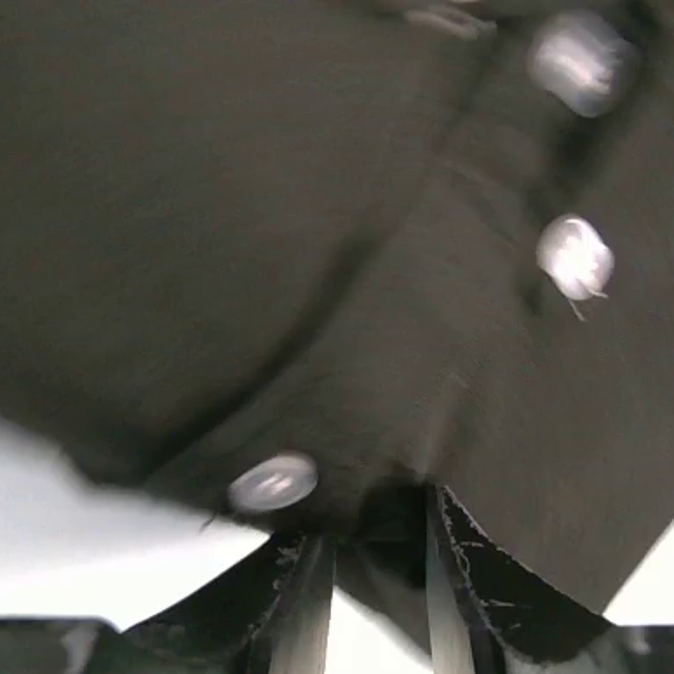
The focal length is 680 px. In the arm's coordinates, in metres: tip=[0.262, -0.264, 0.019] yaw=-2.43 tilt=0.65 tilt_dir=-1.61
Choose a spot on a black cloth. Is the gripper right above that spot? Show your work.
Black cloth: at (397, 349)
Going straight down, the gripper lands at: (365, 484)
Error right in the image ≈ 0.014 m
Error up in the image ≈ 0.027 m
Image right, in the arm's axes = (cos(yaw), sin(yaw)) = (cos(-2.43), sin(-2.43)) = (-0.757, -0.653)
Image up, in the arm's axes = (-sin(yaw), cos(yaw)) = (0.653, -0.757)
Move = error right * image right + error up * image up = 0.014 * (-0.757, -0.653) + 0.027 * (0.653, -0.757) = (0.007, -0.030) m
Goal = tip + move = (0.262, -0.264) + (0.007, -0.030) = (0.269, -0.294) m
Distance to move = sqrt(0.007^2 + (-0.030)^2) = 0.031 m
Lined up (within 0.02 m)? 0.031 >= 0.02, so no
